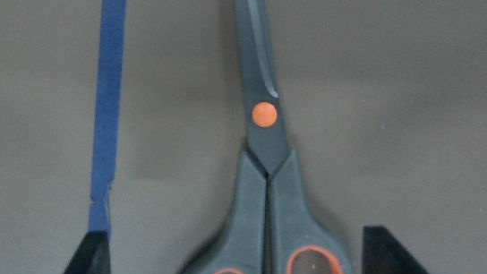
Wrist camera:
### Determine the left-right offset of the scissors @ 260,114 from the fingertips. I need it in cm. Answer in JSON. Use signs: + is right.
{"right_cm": 1.2}

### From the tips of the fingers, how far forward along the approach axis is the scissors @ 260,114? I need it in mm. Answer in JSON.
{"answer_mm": 12}

